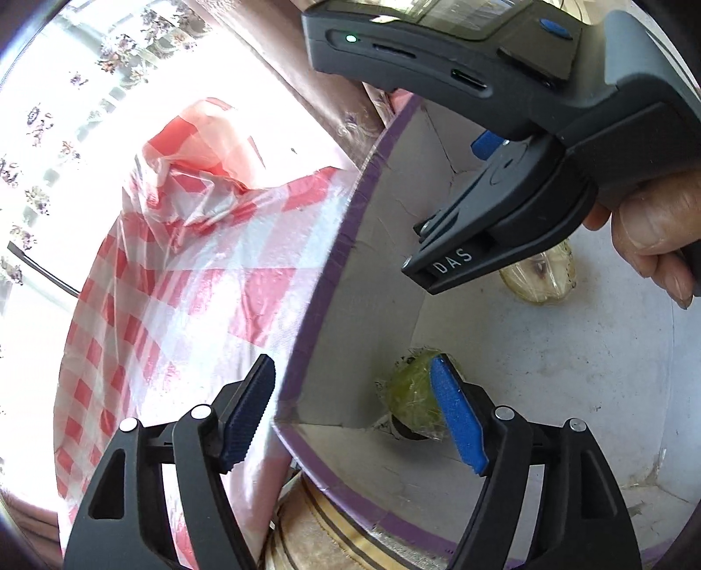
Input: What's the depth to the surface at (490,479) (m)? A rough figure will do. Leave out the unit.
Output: 0.05
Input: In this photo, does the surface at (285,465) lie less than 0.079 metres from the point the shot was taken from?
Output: no
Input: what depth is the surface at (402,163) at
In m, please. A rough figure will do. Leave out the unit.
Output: 0.20
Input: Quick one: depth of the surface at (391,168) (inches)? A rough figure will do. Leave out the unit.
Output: 8
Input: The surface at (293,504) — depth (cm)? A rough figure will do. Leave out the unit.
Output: 12
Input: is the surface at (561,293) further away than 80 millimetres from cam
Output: yes
